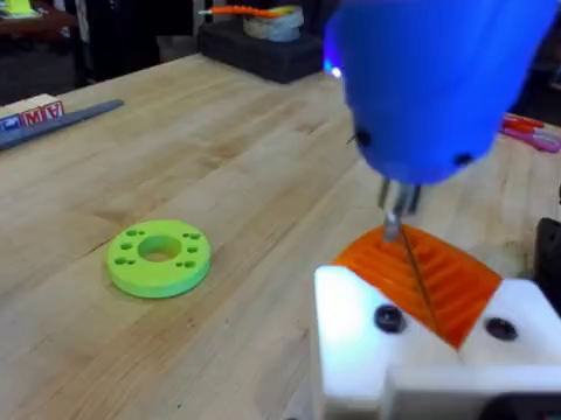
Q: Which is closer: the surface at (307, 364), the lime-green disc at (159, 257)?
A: the surface at (307, 364)
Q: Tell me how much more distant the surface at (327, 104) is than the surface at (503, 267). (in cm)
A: 32.1 cm
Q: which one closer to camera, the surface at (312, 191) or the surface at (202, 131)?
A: the surface at (312, 191)
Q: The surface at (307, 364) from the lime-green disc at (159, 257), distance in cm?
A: 17.0 cm
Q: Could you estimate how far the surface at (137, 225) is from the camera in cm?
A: 40.8 cm
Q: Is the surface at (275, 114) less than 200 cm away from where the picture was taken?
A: yes
